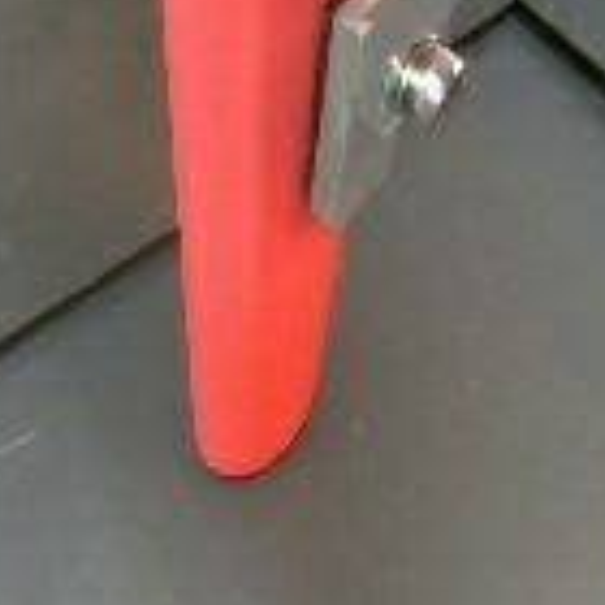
Is distance camera to pixel x=170, y=391 smaller than 38 centimetres? (Y/N)
Y.

Guess how far pixel x=559, y=451 is from the lens.
24.1 centimetres.

Between pixel x=563, y=538 and pixel x=235, y=205, what's the distance?
14.1 centimetres.

Pixel x=542, y=330 or pixel x=235, y=205: which one is nearer the camera?
Pixel x=235, y=205.

is pixel x=494, y=10 closer than 20 centimetres to the camera
(Y/N)
N.

Estimate the true distance between pixel x=308, y=287 and pixel x=542, y=330.
11.7 centimetres.

